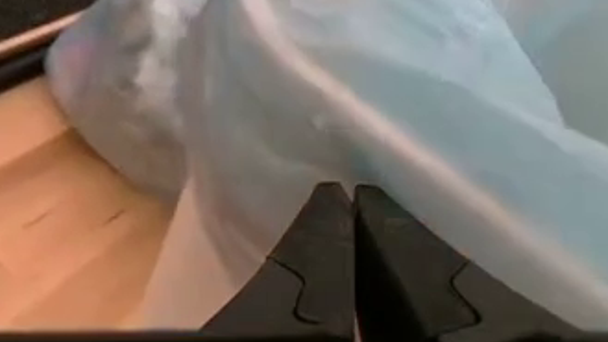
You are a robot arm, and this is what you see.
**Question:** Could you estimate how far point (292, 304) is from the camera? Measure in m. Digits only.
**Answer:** 0.066

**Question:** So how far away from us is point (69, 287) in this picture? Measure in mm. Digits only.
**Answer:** 363

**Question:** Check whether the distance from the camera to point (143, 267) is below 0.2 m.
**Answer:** No.

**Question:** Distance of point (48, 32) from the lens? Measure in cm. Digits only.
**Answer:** 46.5

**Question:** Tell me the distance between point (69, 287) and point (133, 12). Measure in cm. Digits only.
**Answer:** 17.6

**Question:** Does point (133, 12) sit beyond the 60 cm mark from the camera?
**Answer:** No.

